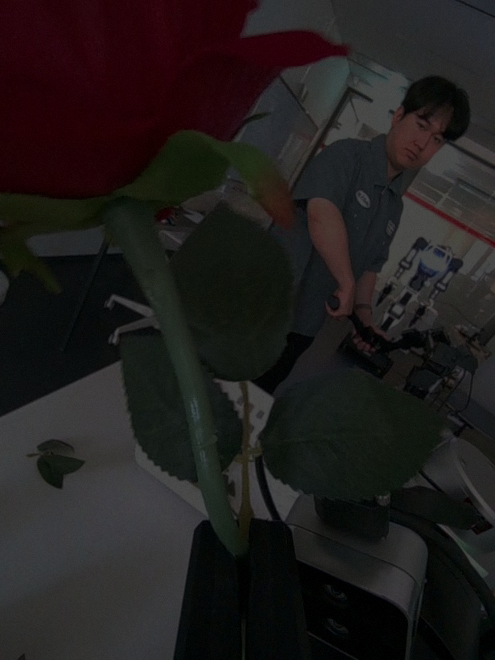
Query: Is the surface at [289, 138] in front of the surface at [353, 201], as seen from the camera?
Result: no
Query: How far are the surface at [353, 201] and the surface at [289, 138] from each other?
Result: around 3.34 metres
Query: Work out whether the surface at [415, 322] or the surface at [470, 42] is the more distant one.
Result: the surface at [415, 322]
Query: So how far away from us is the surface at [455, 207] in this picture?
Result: around 4.38 metres
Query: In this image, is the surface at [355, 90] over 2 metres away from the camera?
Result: yes
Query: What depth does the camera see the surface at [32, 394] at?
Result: around 1.71 metres
